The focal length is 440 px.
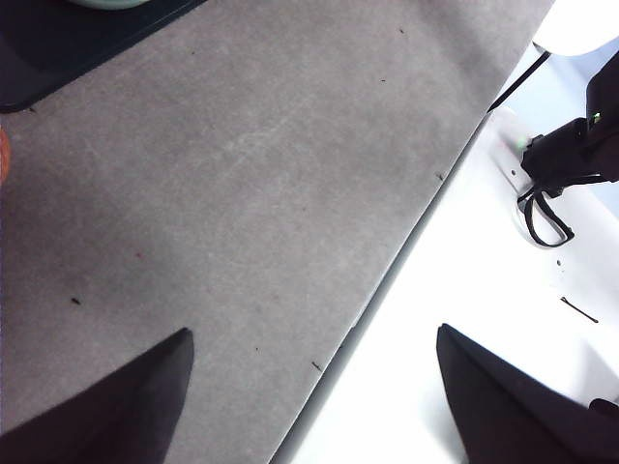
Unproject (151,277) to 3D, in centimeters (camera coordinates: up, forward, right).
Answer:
(-2.8, 27.5, -10.3)

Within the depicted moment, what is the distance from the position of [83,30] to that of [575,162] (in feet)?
1.435

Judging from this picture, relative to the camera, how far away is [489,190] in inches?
17.64

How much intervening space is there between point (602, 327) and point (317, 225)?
343mm

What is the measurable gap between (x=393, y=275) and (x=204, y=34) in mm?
244

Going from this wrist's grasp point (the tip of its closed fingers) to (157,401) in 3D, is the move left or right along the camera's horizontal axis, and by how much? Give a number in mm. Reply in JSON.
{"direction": "left", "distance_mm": 37}

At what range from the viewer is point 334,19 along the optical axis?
41.5 centimetres

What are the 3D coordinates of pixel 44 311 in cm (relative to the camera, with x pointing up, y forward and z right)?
(-4.4, 24.5, -15.1)

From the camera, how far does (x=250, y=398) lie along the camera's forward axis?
28.3 centimetres

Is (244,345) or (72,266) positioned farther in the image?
(244,345)

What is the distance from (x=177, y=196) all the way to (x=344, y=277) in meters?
0.137

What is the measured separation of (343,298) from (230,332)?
9.1 centimetres

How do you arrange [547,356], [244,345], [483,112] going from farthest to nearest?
[483,112] > [547,356] > [244,345]

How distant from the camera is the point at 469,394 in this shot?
0.099m

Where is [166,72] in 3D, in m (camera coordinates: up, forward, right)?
(0.117, 0.320, -0.109)

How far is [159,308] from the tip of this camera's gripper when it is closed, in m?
0.180

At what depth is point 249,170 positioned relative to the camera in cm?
32.8

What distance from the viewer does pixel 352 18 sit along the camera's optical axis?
0.427 meters

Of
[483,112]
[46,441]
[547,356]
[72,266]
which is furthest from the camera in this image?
[483,112]

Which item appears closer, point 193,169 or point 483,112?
point 193,169

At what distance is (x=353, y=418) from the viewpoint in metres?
0.310

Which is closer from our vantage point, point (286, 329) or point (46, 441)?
point (46, 441)

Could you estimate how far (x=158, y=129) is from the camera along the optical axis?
0.999ft

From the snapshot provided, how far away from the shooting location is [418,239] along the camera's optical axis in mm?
387

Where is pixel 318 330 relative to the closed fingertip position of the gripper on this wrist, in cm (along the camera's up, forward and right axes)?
(-4.1, 19.5, 0.0)

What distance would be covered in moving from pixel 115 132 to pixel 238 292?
13.3 centimetres

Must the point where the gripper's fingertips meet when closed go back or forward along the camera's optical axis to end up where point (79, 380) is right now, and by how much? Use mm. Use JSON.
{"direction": "forward", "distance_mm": 120}
